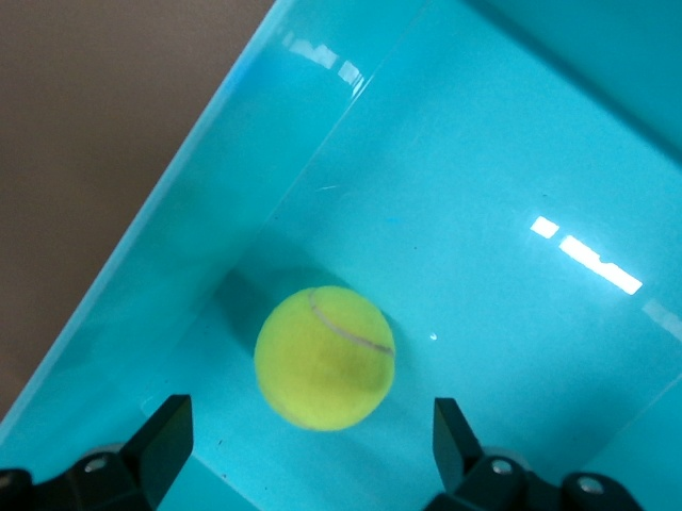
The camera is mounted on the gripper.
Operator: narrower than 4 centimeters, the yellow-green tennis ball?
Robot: nope
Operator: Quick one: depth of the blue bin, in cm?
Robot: 16.9
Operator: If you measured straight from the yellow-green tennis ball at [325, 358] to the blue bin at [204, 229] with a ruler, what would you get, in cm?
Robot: 7.9
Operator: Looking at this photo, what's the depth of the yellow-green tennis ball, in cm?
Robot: 19.0
